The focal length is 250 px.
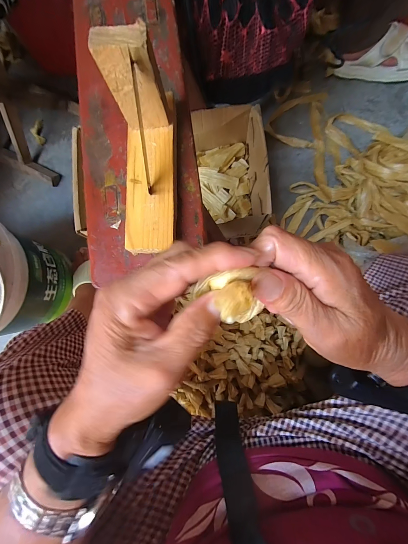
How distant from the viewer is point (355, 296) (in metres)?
0.14

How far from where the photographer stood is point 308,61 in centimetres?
67.0

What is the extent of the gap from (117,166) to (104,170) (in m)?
0.01

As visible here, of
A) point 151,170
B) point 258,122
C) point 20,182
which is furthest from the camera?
point 20,182

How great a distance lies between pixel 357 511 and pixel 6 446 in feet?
0.98

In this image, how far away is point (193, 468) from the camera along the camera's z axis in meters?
0.30

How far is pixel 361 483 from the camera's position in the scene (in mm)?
233

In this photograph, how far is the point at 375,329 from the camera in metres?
0.14

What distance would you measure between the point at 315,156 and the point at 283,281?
659mm

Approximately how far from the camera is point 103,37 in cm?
16.5

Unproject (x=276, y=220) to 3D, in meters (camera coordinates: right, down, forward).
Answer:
(0.187, -0.134, 0.642)

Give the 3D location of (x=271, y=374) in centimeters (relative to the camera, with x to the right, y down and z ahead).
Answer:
(14.0, 21.3, 51.6)

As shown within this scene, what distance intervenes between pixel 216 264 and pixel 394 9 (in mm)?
834

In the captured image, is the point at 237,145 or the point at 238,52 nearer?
the point at 238,52

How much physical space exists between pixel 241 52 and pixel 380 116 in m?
0.53

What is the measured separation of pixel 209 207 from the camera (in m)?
0.52

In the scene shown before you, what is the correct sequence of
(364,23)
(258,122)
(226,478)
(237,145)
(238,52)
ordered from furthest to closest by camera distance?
1. (364,23)
2. (237,145)
3. (258,122)
4. (238,52)
5. (226,478)

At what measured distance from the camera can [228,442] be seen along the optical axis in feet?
0.97

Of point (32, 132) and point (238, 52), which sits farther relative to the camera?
point (32, 132)

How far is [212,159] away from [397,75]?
1.954 feet

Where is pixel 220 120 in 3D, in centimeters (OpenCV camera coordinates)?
(3.1, -27.9, 45.9)

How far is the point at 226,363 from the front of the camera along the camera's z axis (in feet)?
1.58

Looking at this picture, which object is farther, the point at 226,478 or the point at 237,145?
the point at 237,145
